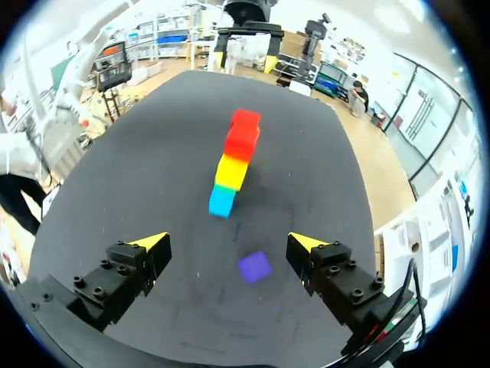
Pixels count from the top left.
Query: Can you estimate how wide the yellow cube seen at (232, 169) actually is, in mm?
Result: 31 mm
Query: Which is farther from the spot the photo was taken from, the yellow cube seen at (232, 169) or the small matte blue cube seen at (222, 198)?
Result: The small matte blue cube
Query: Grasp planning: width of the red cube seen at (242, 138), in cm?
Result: 3.1 cm
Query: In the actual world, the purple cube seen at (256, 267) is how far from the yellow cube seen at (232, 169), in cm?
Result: 11.7 cm
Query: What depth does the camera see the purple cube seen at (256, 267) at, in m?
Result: 0.165 m
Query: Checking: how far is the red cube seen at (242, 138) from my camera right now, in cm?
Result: 16.0 cm
